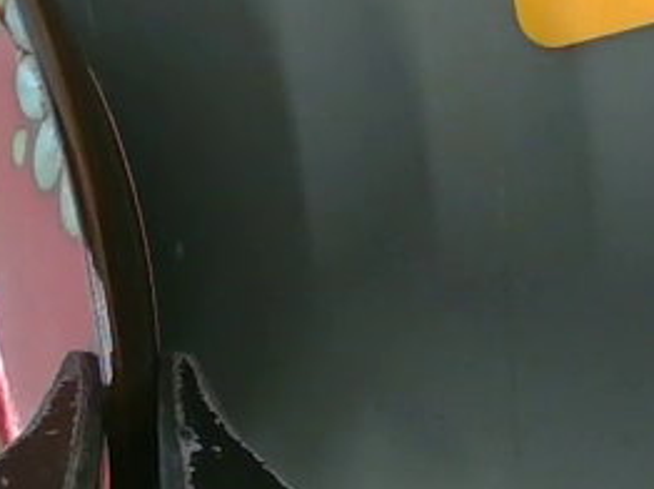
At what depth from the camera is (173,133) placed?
16.8cm

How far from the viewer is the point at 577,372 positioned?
0.131 m

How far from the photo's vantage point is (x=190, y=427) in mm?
109

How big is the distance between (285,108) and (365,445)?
0.053 meters

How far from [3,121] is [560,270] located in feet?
0.310

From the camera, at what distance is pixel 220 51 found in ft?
0.520

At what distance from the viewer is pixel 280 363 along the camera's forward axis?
0.529 feet

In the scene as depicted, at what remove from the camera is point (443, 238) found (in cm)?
13.9

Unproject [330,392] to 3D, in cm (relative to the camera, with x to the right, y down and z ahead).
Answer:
(0.0, 2.3, 15.6)

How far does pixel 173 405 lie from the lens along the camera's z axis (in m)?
0.116

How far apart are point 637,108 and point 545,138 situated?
0.47 inches

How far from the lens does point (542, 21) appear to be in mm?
125

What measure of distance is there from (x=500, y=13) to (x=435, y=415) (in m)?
0.056

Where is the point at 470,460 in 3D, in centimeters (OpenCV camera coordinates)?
(2.0, 3.0, 14.2)

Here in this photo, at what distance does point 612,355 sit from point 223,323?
0.218ft

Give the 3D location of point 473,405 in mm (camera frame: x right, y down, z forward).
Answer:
(20, 22, 141)

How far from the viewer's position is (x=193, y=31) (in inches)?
6.35

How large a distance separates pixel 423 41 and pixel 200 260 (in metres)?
0.057
